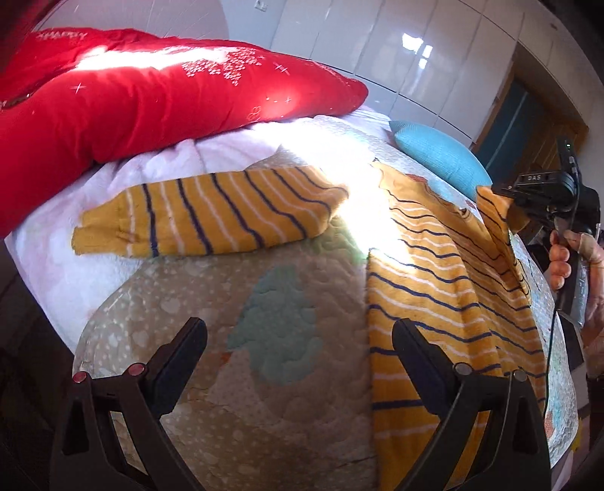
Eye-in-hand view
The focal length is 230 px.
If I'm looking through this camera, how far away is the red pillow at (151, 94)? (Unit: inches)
about 7.5 inches

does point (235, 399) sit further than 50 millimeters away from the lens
yes

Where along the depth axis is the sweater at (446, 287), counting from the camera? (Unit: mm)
about 234 millimeters

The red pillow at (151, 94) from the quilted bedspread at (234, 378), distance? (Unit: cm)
about 30.9 centimeters

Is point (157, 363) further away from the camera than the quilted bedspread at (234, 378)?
no

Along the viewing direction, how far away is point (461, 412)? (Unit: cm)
about 4.2 centimeters

